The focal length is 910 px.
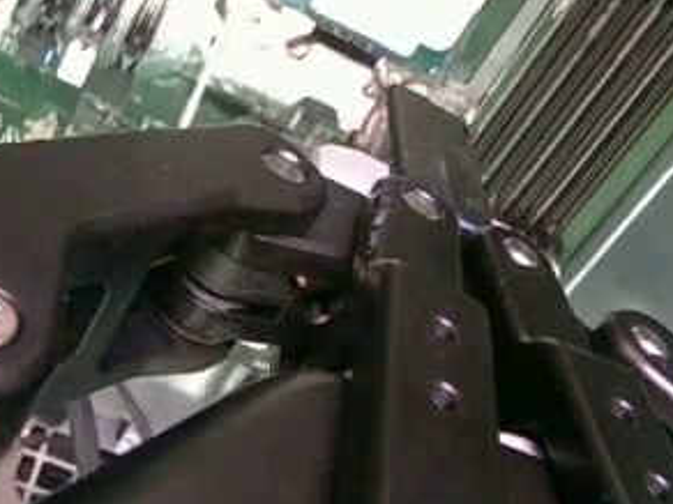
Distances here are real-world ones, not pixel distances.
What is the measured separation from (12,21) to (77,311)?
13.7 centimetres

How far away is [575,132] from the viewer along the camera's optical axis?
0.799 ft

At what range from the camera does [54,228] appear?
83 mm

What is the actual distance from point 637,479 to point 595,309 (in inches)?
6.83

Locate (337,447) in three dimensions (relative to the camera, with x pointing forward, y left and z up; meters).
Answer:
(0.080, 0.000, -0.017)

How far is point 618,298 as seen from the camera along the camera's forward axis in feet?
0.808

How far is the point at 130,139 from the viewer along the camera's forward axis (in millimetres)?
102

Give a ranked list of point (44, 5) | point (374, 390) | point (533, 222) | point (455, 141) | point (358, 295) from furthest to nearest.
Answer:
point (533, 222)
point (44, 5)
point (455, 141)
point (358, 295)
point (374, 390)

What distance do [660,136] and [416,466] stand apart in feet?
0.646

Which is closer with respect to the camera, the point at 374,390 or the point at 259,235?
the point at 374,390

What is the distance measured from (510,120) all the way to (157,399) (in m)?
0.159

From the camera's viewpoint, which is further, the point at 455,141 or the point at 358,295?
the point at 455,141

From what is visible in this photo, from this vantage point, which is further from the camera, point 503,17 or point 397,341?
point 503,17

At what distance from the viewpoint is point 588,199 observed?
256 mm

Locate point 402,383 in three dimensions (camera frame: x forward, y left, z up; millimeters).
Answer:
(82, -6, -12)

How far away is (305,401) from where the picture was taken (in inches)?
3.32

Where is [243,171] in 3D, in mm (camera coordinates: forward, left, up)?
(109, 11, 10)

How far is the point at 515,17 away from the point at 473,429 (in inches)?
6.55

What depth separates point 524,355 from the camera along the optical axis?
0.106 m

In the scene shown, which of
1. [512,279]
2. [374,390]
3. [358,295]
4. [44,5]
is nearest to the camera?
[374,390]

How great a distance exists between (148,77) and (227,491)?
7.18 inches

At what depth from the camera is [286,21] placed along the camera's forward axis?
0.731ft

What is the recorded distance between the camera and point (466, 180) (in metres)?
0.147
